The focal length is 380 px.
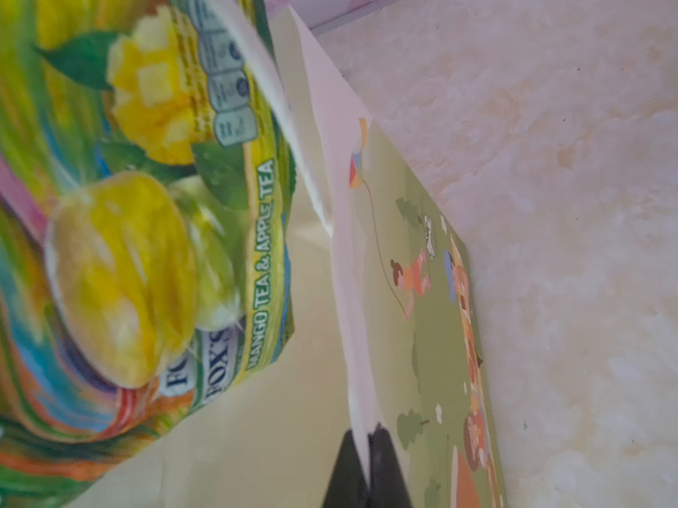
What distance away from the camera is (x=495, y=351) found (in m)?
0.309

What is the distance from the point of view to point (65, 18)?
71mm

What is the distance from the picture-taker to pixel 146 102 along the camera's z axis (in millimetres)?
80

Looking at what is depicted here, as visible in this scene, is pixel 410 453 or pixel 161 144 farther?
pixel 410 453

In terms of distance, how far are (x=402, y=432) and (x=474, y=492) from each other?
0.112m

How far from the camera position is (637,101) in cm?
30.3

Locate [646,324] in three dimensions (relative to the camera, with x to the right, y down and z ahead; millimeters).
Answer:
(230, 50, 268)

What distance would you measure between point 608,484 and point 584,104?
28.8cm

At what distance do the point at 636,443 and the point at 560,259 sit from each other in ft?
0.431

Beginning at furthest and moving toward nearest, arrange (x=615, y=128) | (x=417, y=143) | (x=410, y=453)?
(x=417, y=143) → (x=615, y=128) → (x=410, y=453)

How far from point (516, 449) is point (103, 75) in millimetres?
330

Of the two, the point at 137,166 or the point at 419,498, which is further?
the point at 419,498

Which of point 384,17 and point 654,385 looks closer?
point 654,385

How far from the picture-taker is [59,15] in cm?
7.0

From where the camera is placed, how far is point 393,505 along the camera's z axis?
0.228 ft

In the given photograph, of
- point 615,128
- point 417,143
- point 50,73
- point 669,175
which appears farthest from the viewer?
point 417,143

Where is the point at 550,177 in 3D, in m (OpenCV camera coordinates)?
(0.189, -0.064, 0.320)

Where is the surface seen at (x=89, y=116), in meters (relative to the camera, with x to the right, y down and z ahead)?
(-0.048, -0.025, 0.075)

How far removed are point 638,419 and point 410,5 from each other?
1.450 feet

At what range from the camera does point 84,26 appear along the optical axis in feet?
0.239

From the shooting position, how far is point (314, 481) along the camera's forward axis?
212mm

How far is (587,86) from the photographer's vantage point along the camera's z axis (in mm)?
323

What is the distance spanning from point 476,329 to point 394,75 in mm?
277
